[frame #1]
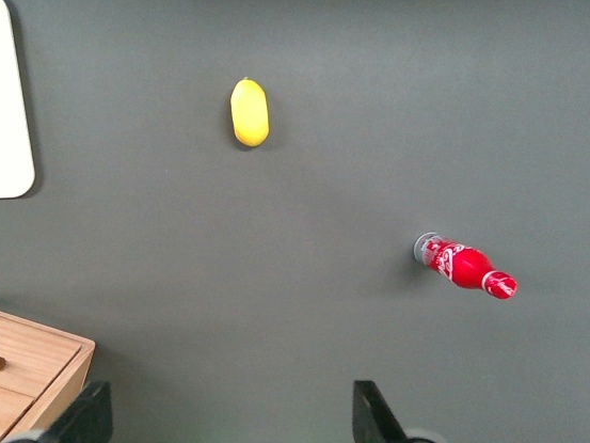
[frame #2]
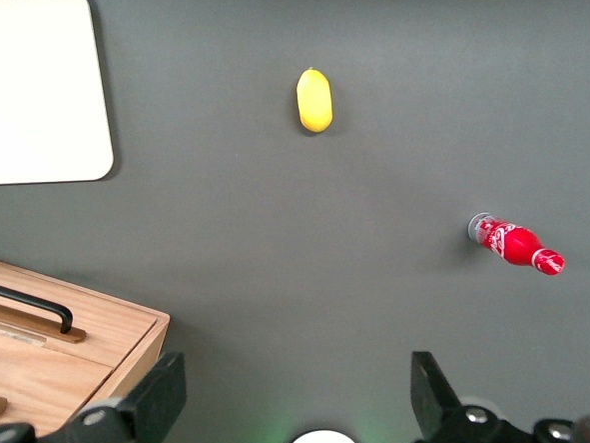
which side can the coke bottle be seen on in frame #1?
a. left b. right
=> b. right
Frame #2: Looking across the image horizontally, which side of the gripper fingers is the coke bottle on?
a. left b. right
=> b. right
